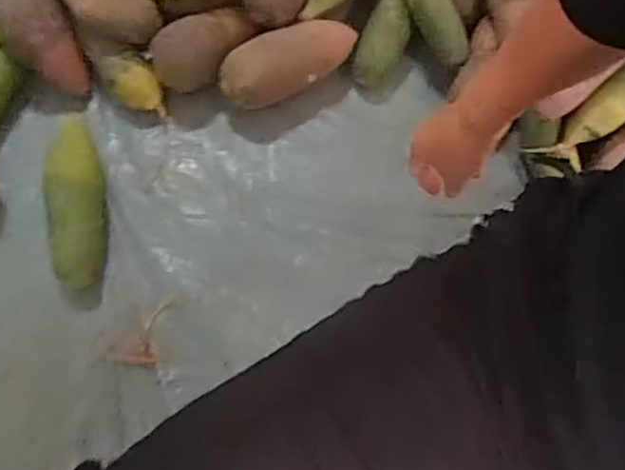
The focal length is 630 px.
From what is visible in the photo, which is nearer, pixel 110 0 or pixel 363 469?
pixel 363 469

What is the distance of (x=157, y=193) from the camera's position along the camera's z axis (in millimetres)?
732

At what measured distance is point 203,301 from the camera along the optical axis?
689 mm

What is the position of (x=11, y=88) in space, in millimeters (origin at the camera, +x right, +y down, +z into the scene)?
(-358, -173, 733)

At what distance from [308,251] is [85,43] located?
35.9 cm

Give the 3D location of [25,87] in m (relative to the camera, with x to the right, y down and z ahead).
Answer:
(-0.346, -0.178, 0.743)

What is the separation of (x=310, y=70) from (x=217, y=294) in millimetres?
283

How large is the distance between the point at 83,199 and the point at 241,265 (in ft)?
0.612

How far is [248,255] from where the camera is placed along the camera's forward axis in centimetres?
71.1

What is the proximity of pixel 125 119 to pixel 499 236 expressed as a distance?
0.514 m

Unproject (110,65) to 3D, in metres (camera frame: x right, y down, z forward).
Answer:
(-0.239, -0.201, 0.735)

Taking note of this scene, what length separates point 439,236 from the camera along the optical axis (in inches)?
28.87

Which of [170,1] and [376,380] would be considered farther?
[170,1]

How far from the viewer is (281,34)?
2.390 ft

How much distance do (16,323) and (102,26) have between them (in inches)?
13.94

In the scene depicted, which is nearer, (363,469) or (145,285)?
(363,469)

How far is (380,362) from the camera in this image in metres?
0.371

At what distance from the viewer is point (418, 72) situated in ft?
2.654

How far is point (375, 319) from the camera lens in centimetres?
39.8

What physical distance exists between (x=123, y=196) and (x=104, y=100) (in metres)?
0.123

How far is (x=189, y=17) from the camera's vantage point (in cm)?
72.9

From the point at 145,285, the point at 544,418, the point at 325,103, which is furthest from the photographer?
the point at 325,103

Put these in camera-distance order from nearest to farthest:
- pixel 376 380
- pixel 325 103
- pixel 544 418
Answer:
pixel 544 418 < pixel 376 380 < pixel 325 103
